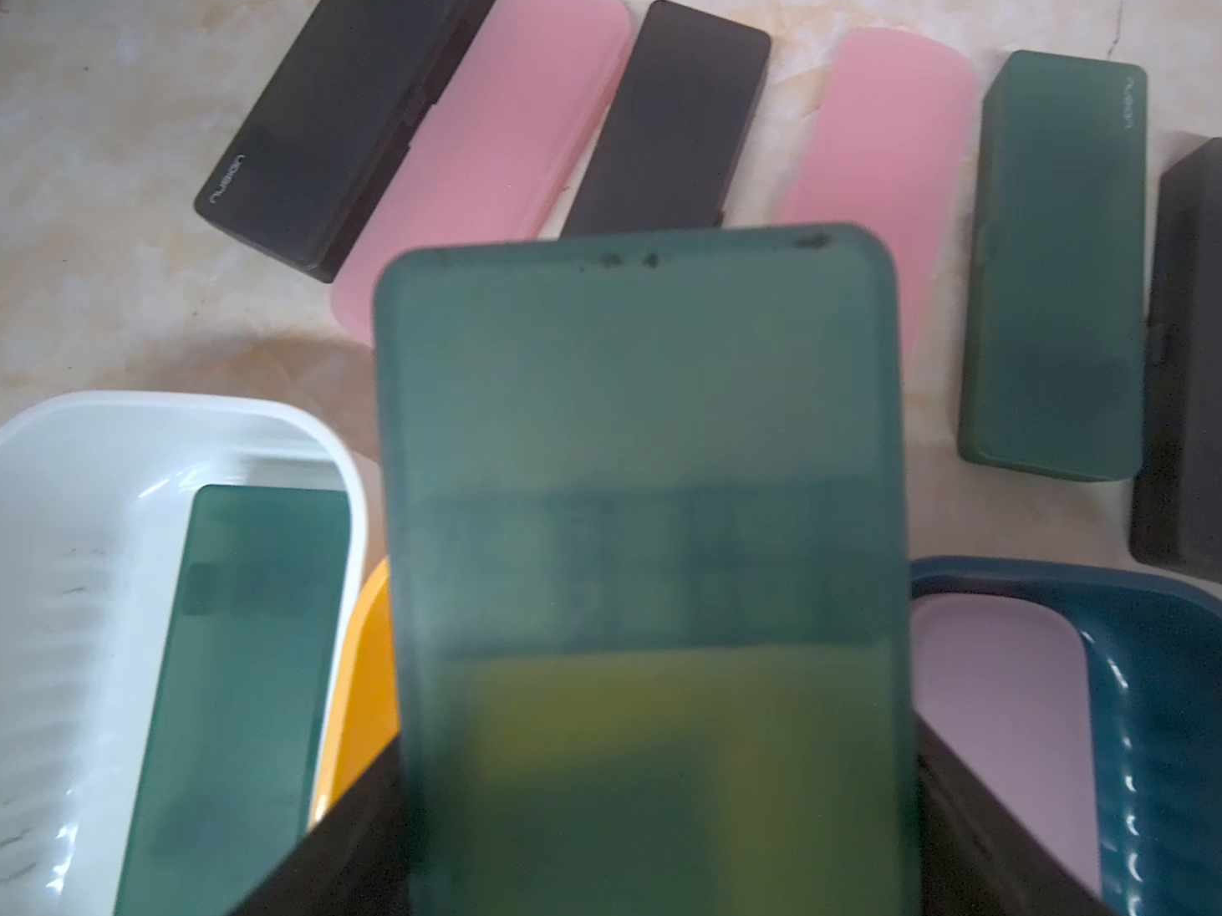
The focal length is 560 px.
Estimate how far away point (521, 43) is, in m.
0.32
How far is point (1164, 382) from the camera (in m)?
0.27
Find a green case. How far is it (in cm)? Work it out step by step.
Position in the image: (1049, 410)
Endpoints: (1047, 474), (1079, 59)
Span in pixels = sqrt((1079 - 1047)^2 + (474 - 59)^2) = 416 px
Actual span: about 20.5 cm
Depth = focal length * actual span / span in pixels = 560 * 20.5 / 416 = 27.6 cm
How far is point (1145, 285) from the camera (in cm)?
26.7
